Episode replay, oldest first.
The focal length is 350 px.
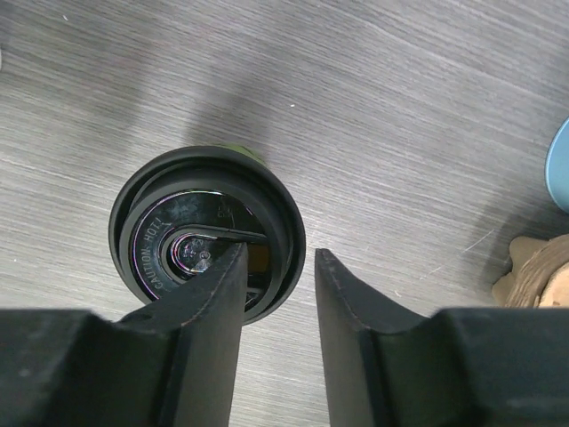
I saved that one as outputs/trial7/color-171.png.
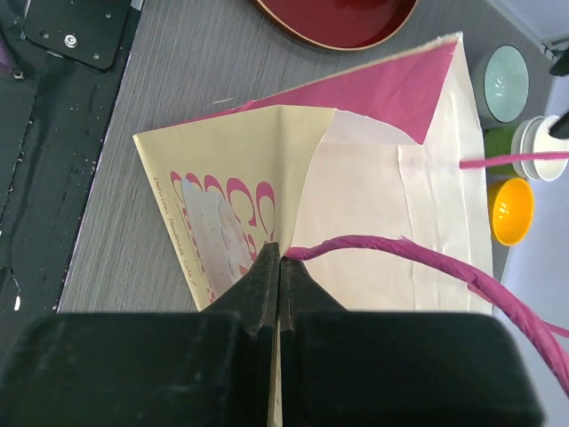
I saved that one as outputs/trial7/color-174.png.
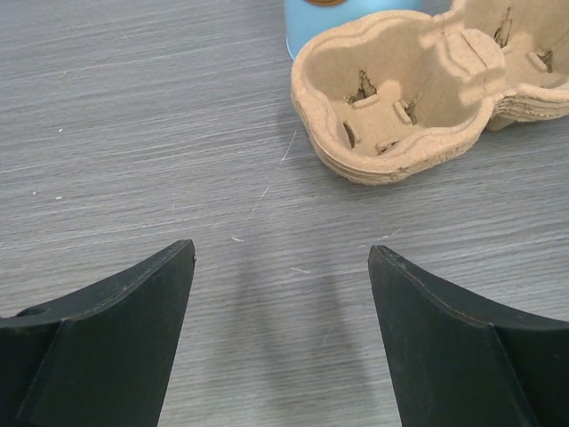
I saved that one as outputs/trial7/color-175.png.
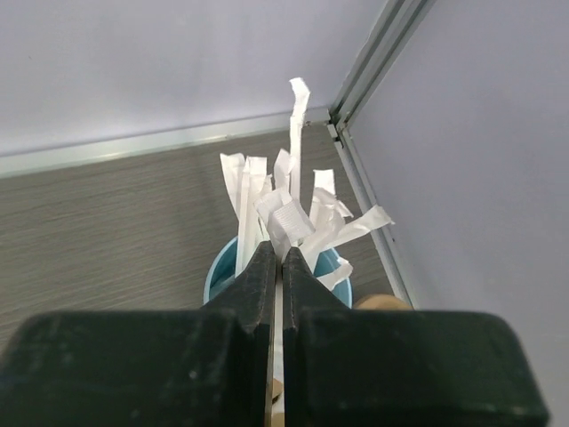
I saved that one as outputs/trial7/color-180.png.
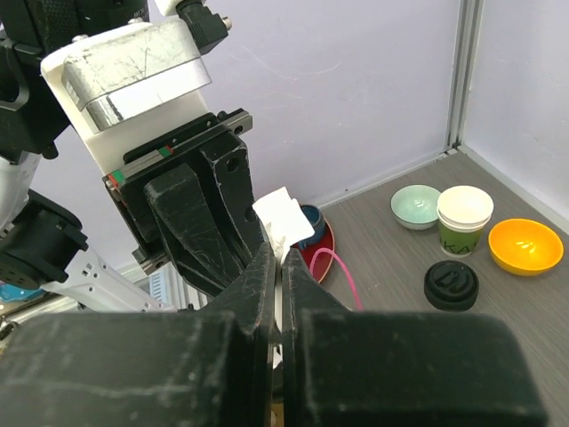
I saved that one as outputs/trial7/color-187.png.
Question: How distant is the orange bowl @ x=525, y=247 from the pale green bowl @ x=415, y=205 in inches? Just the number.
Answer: 8.4

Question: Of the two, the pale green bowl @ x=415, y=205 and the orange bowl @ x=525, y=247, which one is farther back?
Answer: pale green bowl

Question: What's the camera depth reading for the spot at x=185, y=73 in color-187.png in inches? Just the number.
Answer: 4.8

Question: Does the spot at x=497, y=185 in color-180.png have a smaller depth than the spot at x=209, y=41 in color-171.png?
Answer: No.

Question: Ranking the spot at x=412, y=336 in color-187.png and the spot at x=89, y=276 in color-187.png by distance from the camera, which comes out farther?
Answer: spot at x=89, y=276 in color-187.png

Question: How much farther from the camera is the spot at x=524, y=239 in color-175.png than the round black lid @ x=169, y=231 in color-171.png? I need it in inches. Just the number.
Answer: 3.1

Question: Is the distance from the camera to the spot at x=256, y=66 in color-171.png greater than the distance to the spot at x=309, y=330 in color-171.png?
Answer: No.

